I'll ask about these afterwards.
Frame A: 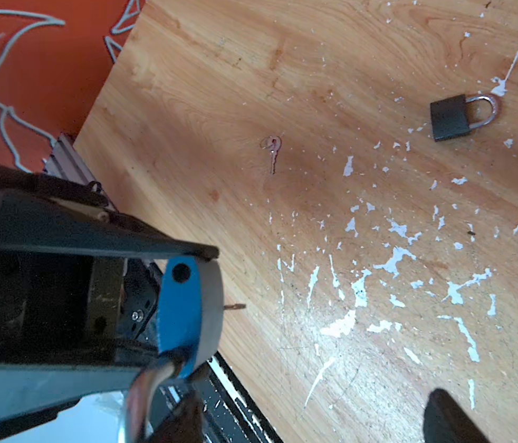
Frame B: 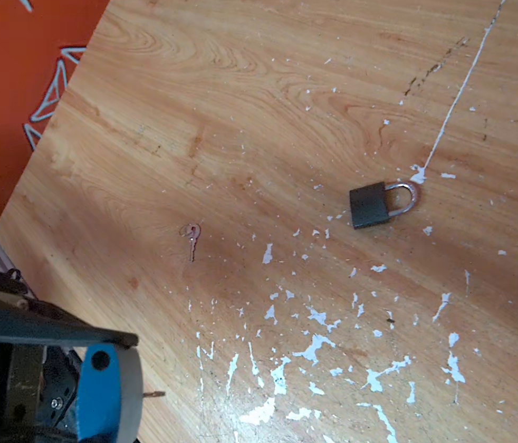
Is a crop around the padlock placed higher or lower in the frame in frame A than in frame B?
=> Higher
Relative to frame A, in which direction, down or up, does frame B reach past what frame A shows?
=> Up
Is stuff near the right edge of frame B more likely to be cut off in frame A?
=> Yes
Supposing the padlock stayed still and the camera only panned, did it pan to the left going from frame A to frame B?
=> No
